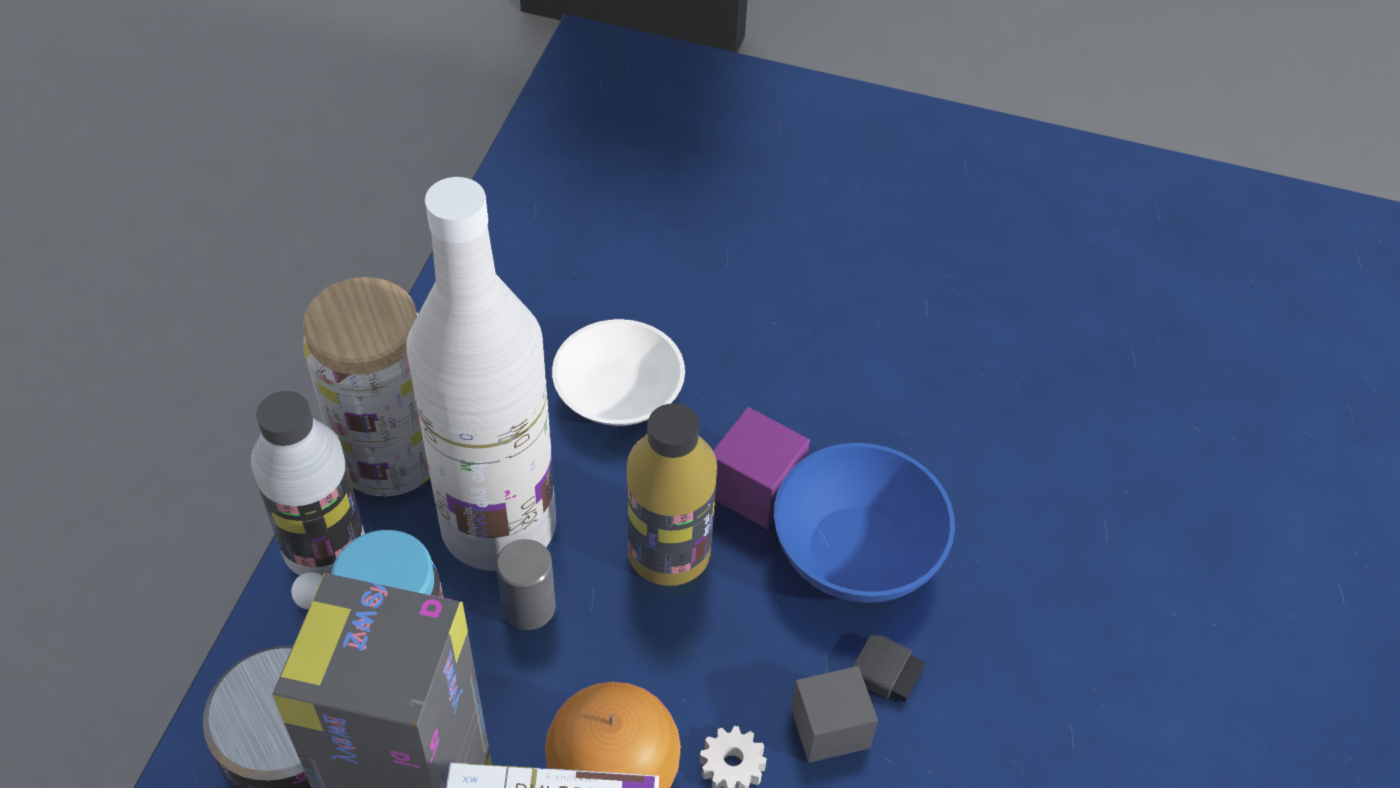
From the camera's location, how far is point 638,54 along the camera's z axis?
1.294 m

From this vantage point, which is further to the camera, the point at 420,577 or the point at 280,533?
the point at 280,533

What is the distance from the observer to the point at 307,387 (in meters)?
1.821

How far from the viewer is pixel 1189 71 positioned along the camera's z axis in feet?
7.273

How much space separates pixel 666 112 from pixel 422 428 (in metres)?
0.454

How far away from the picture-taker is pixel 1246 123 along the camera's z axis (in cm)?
215.4

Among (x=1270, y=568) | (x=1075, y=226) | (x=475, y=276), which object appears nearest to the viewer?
(x=475, y=276)

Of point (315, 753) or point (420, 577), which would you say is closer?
point (315, 753)

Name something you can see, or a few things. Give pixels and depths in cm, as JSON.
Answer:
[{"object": "bottle", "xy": [480, 389], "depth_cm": 83.7}, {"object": "bowl", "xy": [618, 371], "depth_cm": 108.3}]

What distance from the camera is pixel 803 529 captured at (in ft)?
3.290

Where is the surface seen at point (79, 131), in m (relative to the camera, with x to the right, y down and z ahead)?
(-0.837, -0.354, 2.068)

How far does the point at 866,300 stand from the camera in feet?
3.728

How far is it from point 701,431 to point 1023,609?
0.810ft

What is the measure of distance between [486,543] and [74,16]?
159.9cm

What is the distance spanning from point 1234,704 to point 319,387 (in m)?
0.595

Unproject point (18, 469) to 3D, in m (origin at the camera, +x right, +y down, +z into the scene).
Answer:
(-0.772, 0.086, 1.737)

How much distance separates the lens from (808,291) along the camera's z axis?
114.0 centimetres

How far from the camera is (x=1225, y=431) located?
107.4 cm
